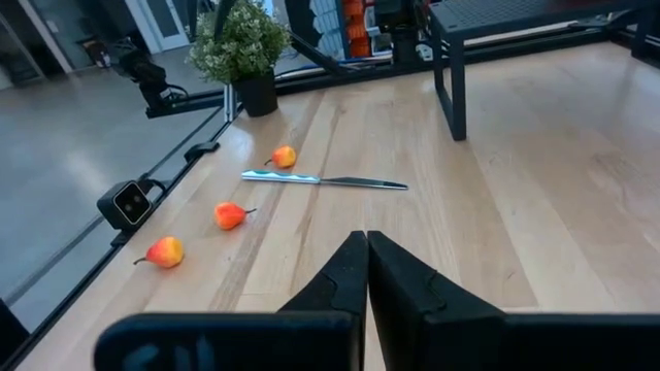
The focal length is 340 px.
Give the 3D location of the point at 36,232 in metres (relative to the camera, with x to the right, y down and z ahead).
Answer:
(-1.975, 0.301, 2.205)

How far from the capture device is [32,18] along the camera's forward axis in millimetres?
4589

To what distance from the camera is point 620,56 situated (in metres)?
0.544

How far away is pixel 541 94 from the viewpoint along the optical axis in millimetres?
491

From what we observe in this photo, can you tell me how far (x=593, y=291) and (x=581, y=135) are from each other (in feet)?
0.754

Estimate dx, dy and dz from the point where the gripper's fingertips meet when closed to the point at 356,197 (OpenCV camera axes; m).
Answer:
(0.018, -0.007, 0.270)

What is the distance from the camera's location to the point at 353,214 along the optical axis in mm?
355

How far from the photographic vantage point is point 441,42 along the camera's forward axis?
532 mm

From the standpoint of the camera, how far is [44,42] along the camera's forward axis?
4791 mm

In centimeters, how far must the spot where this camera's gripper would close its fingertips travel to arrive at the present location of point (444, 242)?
21.1

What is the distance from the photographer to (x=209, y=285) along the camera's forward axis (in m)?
0.315

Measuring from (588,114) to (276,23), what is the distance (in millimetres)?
501

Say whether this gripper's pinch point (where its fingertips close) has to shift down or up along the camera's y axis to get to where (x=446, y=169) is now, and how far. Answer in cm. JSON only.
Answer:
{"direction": "up", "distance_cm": 3.9}

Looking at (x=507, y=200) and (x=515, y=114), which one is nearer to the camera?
(x=507, y=200)

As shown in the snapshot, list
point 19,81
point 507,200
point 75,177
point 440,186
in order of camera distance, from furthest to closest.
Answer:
point 19,81, point 75,177, point 440,186, point 507,200

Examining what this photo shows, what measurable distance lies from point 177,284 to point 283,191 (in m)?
0.161

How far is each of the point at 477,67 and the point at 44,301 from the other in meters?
2.105

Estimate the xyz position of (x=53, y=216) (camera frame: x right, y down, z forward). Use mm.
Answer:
(-1978, 210, 2338)

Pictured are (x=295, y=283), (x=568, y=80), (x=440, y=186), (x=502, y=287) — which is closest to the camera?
(x=502, y=287)

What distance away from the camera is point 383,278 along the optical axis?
8.0 cm

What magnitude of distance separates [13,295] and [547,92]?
2417 millimetres

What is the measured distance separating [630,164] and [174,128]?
369.6 centimetres

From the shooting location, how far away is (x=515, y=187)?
0.337 metres

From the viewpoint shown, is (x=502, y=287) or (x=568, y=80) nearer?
(x=502, y=287)

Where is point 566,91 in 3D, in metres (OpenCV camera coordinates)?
(0.346, -0.141, 0.483)

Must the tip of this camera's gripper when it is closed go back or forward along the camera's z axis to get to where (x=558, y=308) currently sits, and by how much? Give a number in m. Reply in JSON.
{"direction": "forward", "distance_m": 0.118}

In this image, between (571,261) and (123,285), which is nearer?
(571,261)
